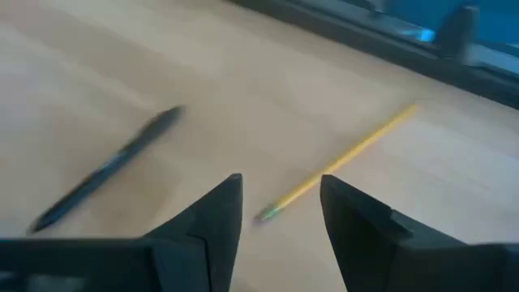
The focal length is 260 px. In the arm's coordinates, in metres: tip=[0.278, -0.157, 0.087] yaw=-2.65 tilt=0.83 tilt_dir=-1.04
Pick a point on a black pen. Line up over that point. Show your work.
Black pen: pixel (166, 118)
Going straight down, the gripper lands at: (279, 230)
Gap right in the picture ≈ -0.098 m
Gap up in the picture ≈ 0.096 m
Picture right, in the arm's axes = (cos(yaw), sin(yaw)) = (cos(-2.65), sin(-2.65)) = (-0.882, -0.472)
Picture up, in the arm's axes = (-sin(yaw), cos(yaw)) = (0.472, -0.882)
Move = gap right × picture right + gap up × picture up = -0.098 × (-0.882, -0.472) + 0.096 × (0.472, -0.882) = (0.132, -0.038) m
Target = tip + move = (0.278, -0.157) + (0.132, -0.038) = (0.410, -0.195) m
Distance to move = √(0.132² + (-0.038)²) = 0.137 m
Lined up before moving (within 0.02 m)? 0.137 ≥ 0.02, so no
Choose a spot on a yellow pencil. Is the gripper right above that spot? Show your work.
Yellow pencil: pixel (274, 208)
Going straight down, the gripper lands at: (279, 230)
Gap right in the picture ≈ -0.003 m
Gap up in the picture ≈ 0.016 m
Picture right, in the arm's axes = (cos(yaw), sin(yaw)) = (cos(-2.65), sin(-2.65)) = (-0.882, -0.472)
Picture up, in the arm's axes = (-sin(yaw), cos(yaw)) = (0.472, -0.882)
Move = gap right × picture right + gap up × picture up = -0.003 × (-0.882, -0.472) + 0.016 × (0.472, -0.882) = (0.010, -0.013) m
Target = tip + move = (0.278, -0.157) + (0.010, -0.013) = (0.288, -0.170) m
Distance to move = √(0.010² + (-0.013)²) = 0.016 m
Lined up (within 0.02 m)? 0.016 < 0.02, so yes
